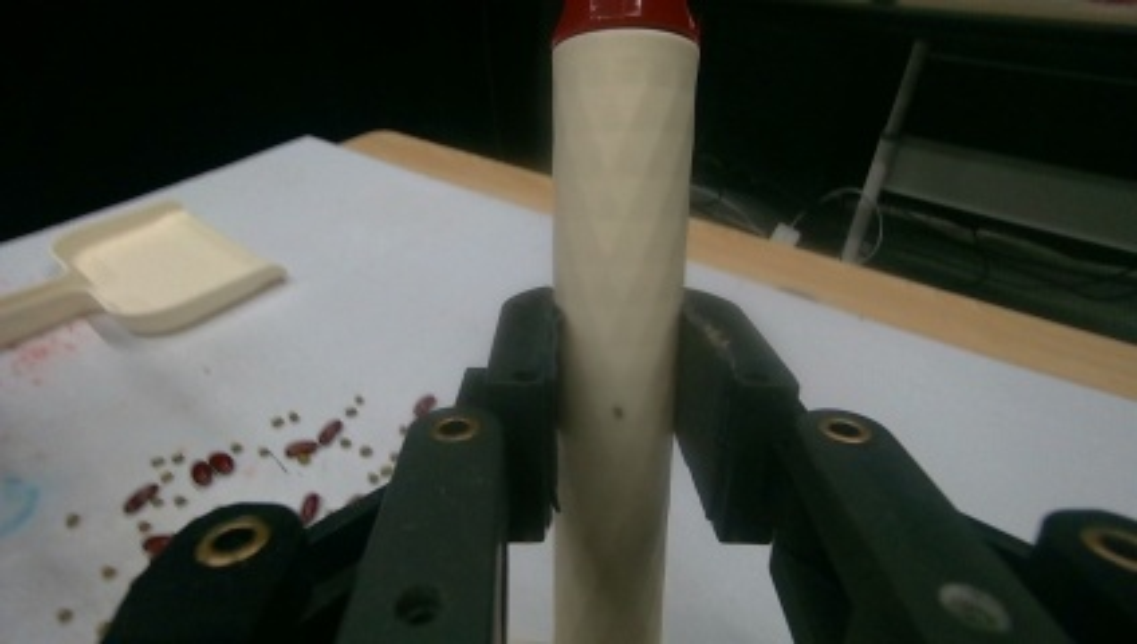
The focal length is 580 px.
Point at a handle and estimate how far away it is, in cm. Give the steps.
Pixel: (57, 301)
Opposite edges: (35, 287), (50, 327)
Span in pixels = sqrt((50 - 35)^2 + (327 - 287)^2) = 43 px
Physical span ≈ 2.8 cm
Distance = focal length * physical span / span in pixels = 580 * 2.8 / 43 = 37.8 cm
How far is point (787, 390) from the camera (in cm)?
7.7
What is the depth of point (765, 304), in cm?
38.9
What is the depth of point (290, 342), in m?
0.37
